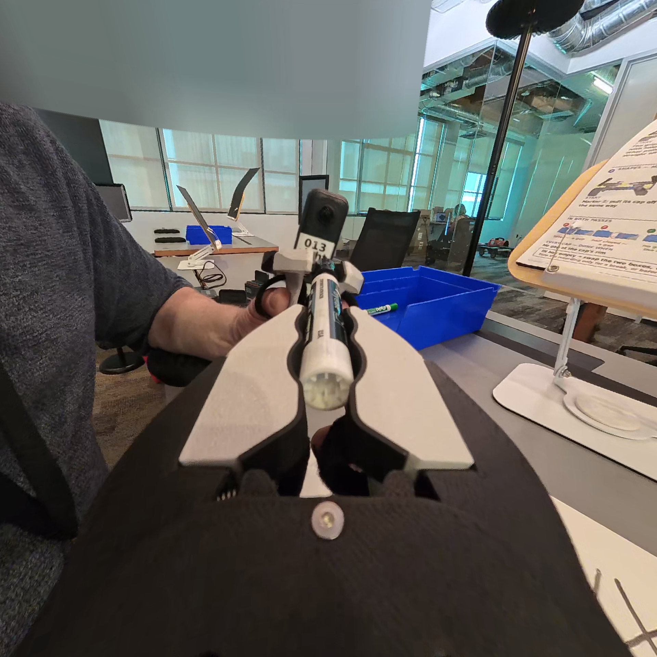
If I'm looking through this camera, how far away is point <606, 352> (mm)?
Approximately 536 mm
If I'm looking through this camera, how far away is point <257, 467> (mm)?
Approximately 65 mm
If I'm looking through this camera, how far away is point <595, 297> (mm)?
Approximately 310 mm
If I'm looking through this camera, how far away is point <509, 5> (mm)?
Approximately 1316 mm
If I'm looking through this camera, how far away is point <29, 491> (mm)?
Approximately 157 mm
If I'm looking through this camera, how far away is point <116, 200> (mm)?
Approximately 2388 mm
